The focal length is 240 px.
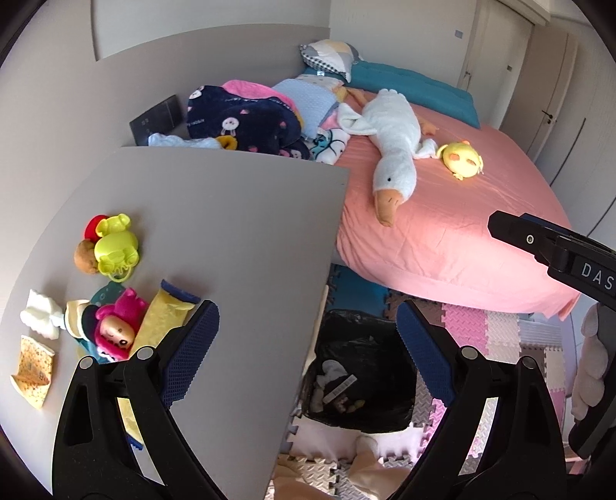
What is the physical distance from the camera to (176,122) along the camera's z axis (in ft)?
1.689

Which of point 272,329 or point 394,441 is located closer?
point 272,329

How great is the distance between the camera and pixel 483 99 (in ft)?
8.503

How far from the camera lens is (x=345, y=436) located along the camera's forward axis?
0.657 metres

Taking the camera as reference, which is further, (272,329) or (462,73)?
(462,73)

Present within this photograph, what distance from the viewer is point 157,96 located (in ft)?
1.366

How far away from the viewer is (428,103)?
135.2 cm

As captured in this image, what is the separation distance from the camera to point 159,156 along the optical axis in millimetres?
333

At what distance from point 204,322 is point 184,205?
21.5cm

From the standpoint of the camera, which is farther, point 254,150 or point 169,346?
point 254,150

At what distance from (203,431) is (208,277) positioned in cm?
14.0

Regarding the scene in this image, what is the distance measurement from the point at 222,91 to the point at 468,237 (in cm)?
87.9

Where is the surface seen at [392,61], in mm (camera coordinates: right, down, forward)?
(936, -2047, 1937)

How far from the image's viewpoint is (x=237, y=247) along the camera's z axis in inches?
9.05

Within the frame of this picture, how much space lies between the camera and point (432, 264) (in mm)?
796

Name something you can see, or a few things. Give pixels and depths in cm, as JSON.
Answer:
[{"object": "pink bed", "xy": [443, 230], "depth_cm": 70.2}, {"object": "yellow wrapper", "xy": [162, 323], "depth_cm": 15.2}, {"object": "plush goose", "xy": [392, 154], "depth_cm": 70.9}, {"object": "black-lined bin", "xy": [362, 381], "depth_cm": 75.7}, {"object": "yellow-green toy", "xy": [115, 250], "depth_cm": 18.6}, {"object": "foam floor mats", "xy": [501, 335], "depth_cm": 86.8}]

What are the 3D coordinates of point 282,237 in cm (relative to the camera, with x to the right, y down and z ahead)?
(-2.7, -0.7, 24.1)

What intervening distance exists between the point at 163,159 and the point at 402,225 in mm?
678
